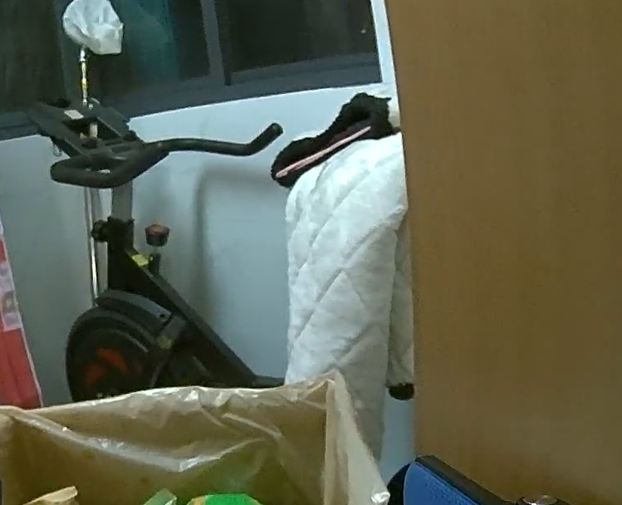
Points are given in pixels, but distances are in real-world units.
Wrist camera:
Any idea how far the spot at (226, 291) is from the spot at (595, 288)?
116.0 centimeters
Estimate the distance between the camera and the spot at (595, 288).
60.6 centimeters
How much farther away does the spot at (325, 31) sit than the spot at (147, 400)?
99.0 centimeters
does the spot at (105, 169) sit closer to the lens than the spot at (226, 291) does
yes
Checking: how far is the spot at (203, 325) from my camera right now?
134.5 centimeters
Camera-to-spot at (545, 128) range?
59.5 centimeters
